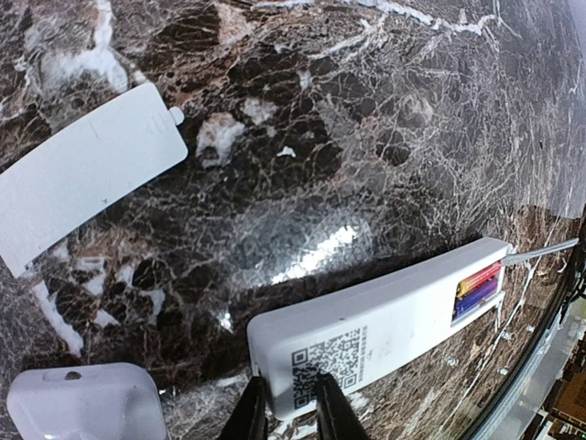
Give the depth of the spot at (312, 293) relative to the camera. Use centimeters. Roughly 11.1 cm.
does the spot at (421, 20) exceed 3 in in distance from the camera Yes.
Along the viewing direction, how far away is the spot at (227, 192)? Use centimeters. Roughly 9.1 cm.
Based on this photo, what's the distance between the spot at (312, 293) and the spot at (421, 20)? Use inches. Roughly 5.2 in.
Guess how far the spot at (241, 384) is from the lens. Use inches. Roughly 4.1 in.
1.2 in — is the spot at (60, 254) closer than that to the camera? No.
